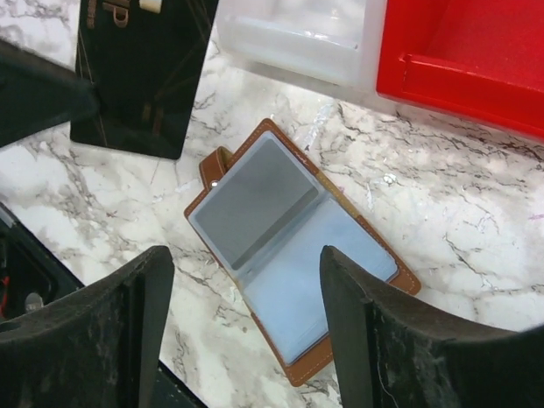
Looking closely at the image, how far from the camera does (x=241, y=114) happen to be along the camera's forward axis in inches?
11.80

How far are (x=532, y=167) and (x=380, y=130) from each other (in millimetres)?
87

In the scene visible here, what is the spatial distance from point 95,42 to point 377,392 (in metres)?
0.164

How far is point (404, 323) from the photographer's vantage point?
73 millimetres

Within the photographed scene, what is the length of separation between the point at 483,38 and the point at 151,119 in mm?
199

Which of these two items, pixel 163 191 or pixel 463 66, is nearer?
pixel 463 66

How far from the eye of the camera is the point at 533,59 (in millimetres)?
217

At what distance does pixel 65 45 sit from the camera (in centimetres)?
40.8

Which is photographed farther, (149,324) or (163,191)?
(163,191)

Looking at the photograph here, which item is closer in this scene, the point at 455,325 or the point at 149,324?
the point at 455,325

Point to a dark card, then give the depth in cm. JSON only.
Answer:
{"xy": [139, 73], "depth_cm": 16.8}

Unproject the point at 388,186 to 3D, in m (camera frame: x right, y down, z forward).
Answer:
(0.074, -0.011, 0.246)

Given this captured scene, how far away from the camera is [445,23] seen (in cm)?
23.9

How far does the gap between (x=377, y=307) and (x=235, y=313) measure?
0.707 feet

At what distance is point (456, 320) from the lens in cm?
7.7

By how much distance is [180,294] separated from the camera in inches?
12.18

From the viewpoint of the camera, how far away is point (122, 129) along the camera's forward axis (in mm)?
179

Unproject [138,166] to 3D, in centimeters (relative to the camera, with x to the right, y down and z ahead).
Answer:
(-12.2, -3.4, 34.3)
